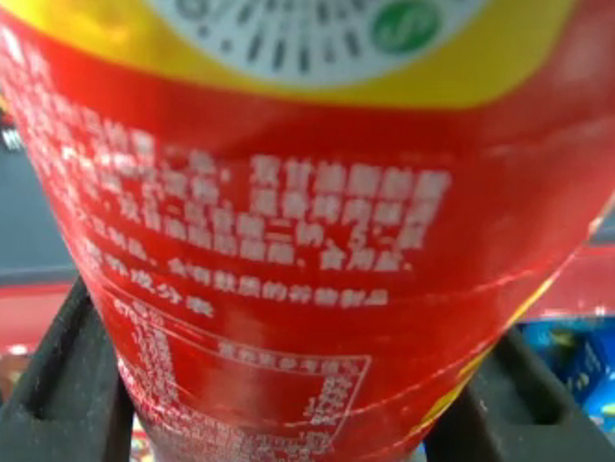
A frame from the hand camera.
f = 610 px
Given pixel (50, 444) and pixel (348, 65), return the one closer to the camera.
pixel (348, 65)

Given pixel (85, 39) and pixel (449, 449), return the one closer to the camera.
pixel (85, 39)

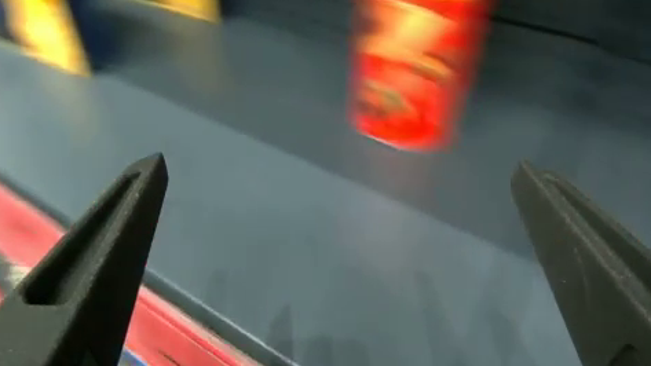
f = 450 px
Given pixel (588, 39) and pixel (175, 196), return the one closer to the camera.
pixel (175, 196)

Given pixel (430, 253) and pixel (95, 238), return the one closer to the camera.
pixel (95, 238)

